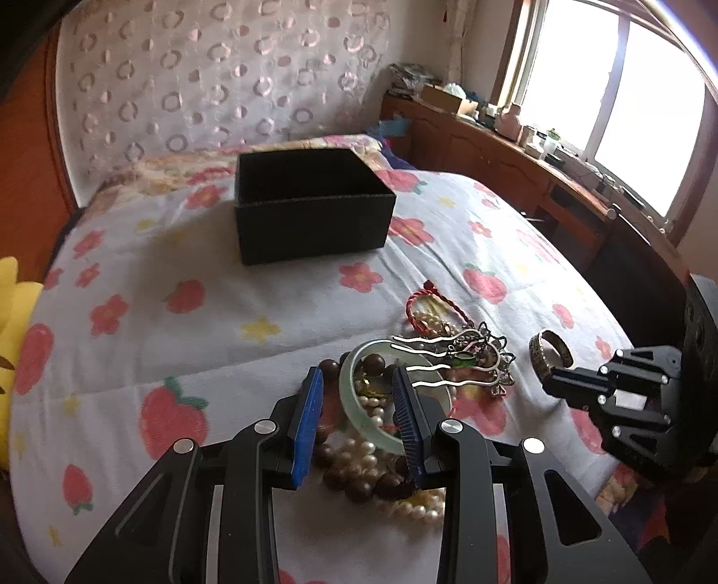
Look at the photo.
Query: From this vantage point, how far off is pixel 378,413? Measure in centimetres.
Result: About 14.4 cm from the camera.
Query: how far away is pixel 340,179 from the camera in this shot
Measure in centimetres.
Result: That's 29.4 cm.
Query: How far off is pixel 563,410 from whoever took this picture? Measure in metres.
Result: Depth: 0.167 m.
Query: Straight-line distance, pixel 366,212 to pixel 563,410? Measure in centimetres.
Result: roughly 23.2 cm
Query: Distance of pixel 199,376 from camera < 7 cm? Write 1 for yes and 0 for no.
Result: 0
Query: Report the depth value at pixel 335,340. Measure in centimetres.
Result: It's 18.4 cm away.
